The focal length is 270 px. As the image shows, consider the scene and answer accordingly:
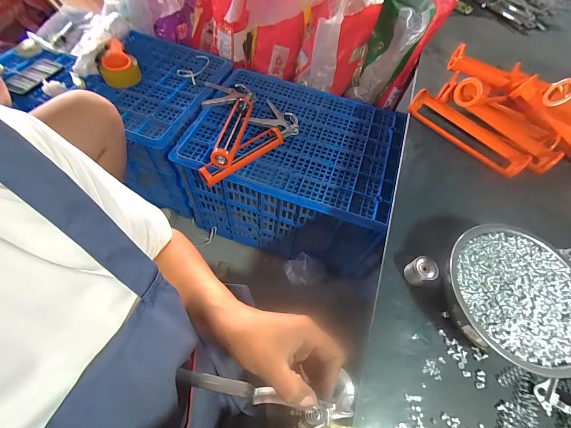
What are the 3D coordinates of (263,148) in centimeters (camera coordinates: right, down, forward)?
(-5.9, -17.7, 74.0)

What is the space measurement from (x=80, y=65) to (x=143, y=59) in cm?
19.4

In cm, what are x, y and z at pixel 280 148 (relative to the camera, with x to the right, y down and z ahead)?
(-1.4, -18.9, 79.3)

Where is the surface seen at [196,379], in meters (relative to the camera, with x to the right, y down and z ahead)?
(-0.088, 0.164, 0.270)

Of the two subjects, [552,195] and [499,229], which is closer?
[499,229]

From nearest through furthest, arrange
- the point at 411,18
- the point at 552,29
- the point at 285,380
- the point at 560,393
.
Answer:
1. the point at 285,380
2. the point at 560,393
3. the point at 411,18
4. the point at 552,29

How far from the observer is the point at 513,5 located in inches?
35.19

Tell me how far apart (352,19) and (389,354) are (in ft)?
2.736

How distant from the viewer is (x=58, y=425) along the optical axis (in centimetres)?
19.7

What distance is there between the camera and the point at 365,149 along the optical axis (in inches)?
31.56

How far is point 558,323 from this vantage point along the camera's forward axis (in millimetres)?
335

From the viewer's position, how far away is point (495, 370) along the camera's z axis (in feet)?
1.172

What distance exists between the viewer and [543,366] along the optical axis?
0.307 m

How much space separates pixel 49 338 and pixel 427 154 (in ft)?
2.018

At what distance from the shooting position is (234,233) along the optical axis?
3.309 feet

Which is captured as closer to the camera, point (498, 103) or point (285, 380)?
point (285, 380)

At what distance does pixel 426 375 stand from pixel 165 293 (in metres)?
0.338

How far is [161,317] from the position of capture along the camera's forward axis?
0.847 feet

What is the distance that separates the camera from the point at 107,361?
0.727 ft

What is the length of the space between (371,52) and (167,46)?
29.41 inches

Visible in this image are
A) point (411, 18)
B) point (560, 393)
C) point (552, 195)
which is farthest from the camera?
point (411, 18)
